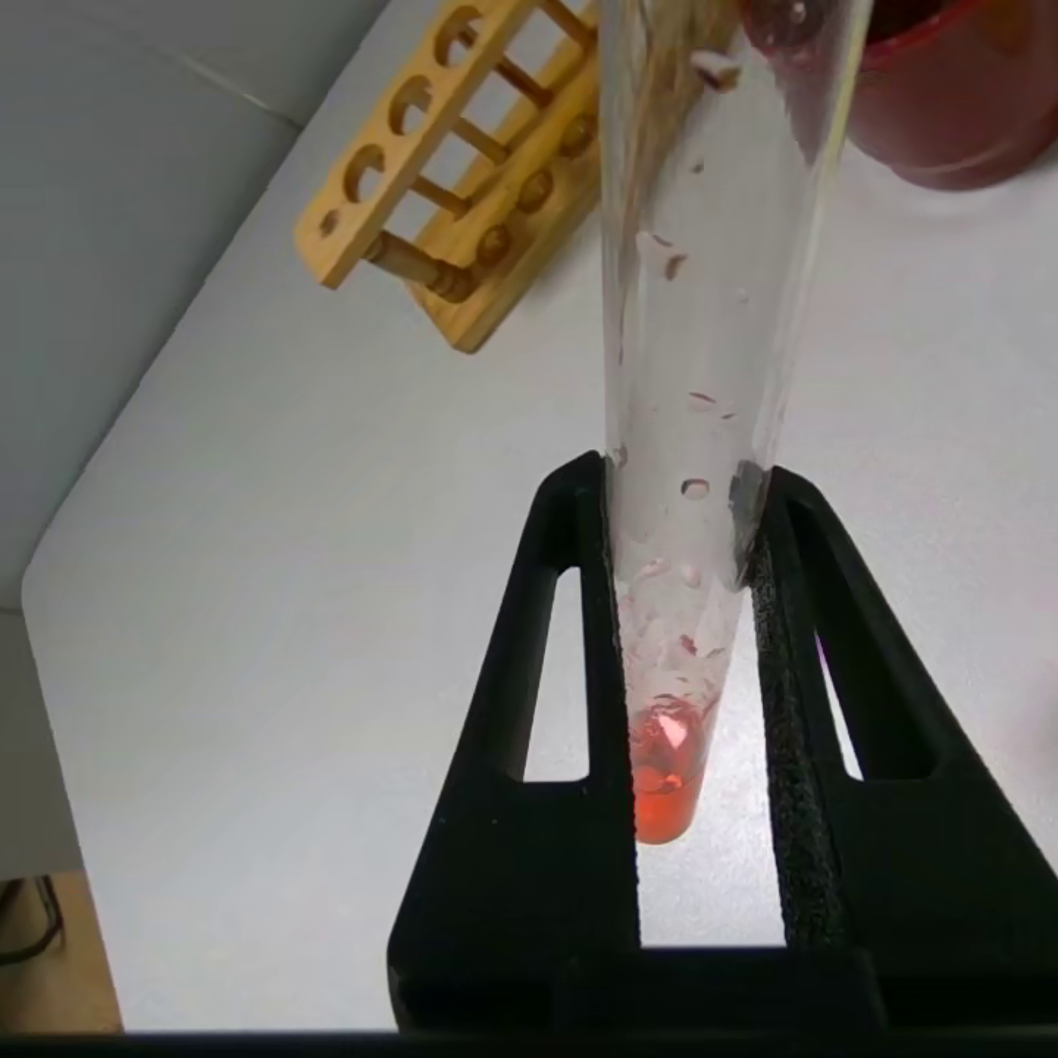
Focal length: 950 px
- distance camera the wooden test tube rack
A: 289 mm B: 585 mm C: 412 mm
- C
